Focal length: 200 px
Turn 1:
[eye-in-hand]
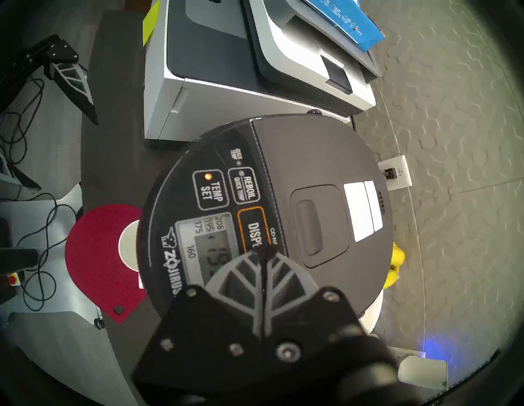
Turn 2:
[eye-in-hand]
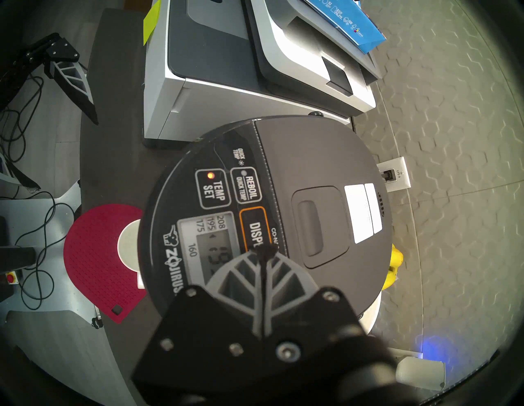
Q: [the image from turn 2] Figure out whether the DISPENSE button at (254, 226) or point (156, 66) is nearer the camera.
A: It's the DISPENSE button at (254, 226).
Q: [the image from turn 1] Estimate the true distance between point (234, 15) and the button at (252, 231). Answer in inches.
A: That's roughly 14.7in.
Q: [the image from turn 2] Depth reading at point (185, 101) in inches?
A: Depth: 10.5in.
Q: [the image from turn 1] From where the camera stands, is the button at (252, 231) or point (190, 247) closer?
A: That's point (190, 247).
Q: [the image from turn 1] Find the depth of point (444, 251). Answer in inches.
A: I'd say 14.7in.
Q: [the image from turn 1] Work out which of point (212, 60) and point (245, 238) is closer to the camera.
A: Closer: point (245, 238)
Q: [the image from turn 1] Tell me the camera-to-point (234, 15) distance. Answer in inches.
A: The camera is 11.4in from point (234, 15).
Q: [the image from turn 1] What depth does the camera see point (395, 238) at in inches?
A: 18.3in or so.
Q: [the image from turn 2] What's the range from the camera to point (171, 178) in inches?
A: Somewhere near 3.9in.
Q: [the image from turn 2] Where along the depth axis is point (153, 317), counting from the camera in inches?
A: It's roughly 13.6in from the lens.
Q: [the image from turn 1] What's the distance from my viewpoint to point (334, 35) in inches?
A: I'd say 9.7in.
